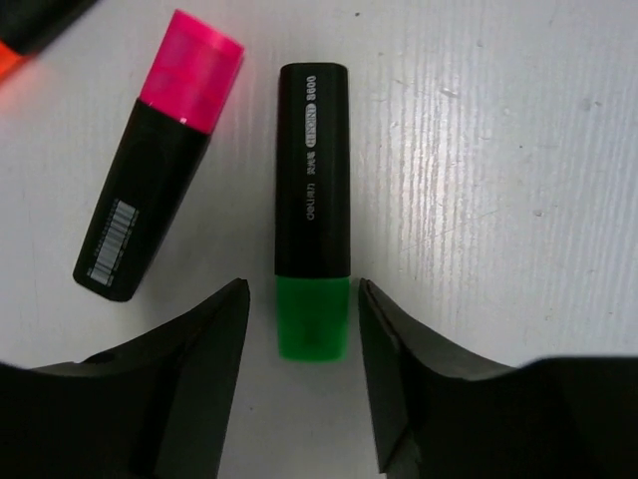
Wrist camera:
Kindly provide the distance between the spot at pixel x=356, y=26 and the pink highlighter seen at x=159, y=156. Tell me briefly.
Somewhere around 8.3 cm.

I need to know: is the spot at pixel x=374, y=307 nearer the camera than the spot at pixel x=534, y=23 is?
yes

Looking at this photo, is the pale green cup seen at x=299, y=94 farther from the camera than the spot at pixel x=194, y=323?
I can't spot any pale green cup.

